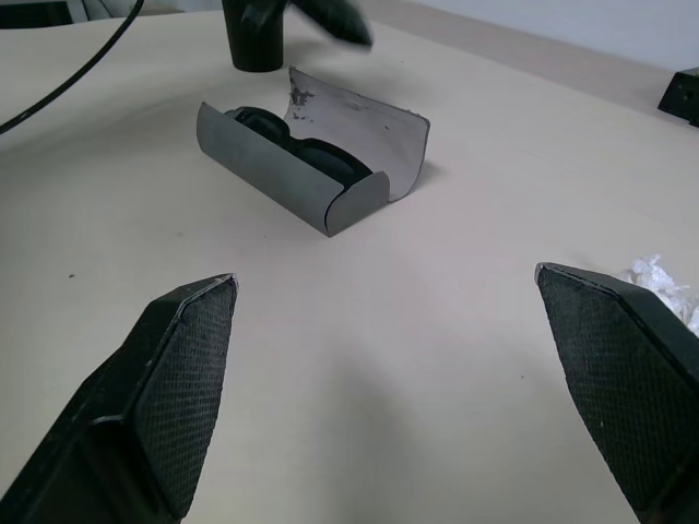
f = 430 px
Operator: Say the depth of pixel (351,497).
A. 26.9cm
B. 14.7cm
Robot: B.
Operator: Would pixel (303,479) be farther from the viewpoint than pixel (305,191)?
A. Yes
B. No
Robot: B.
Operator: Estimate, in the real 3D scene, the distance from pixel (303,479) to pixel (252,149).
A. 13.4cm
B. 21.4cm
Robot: B.
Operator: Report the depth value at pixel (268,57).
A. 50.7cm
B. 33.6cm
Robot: A.
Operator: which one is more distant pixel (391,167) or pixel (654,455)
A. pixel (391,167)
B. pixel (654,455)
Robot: A.
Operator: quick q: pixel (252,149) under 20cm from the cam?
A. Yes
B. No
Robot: B.
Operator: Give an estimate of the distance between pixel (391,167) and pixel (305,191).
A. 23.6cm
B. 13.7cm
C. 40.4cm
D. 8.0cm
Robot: D.
